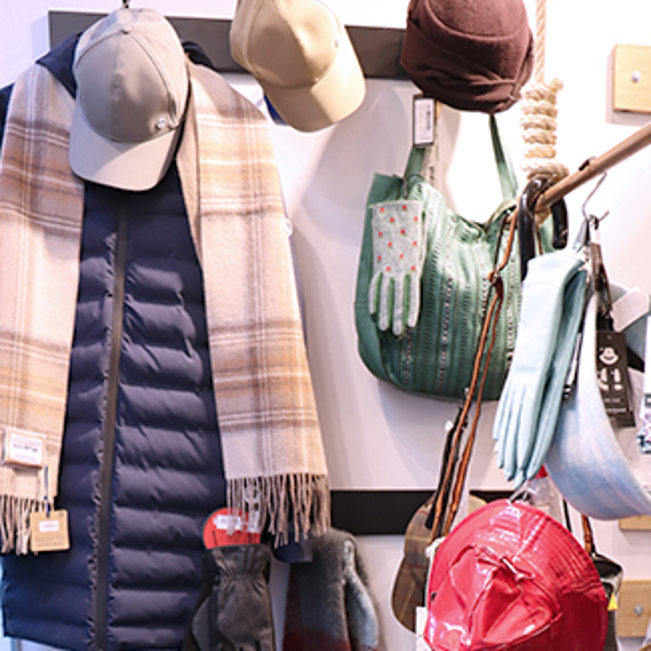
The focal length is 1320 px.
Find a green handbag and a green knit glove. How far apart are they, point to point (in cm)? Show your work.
Green handbag: pixel (435, 283), depth ≈ 211.3 cm
Green knit glove: pixel (397, 263), depth ≈ 210.1 cm
Gap across the image ≈ 6.8 cm
Depth gap = 211.3 - 210.1 = 1.2 cm
Straight-line distance = √(gap across the image² + depth gap²) = √(6.8² + 1.2²) = 6.9 cm
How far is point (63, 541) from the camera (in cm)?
197.8
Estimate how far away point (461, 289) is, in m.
2.117
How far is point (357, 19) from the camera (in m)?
2.255
